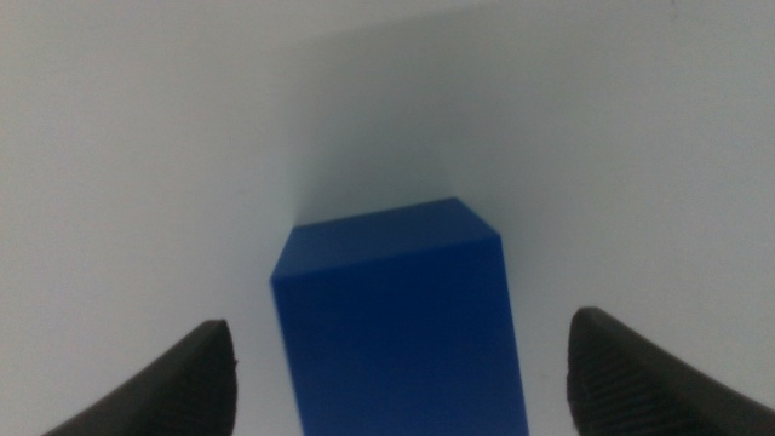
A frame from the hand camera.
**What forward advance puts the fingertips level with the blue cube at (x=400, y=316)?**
2.1 cm

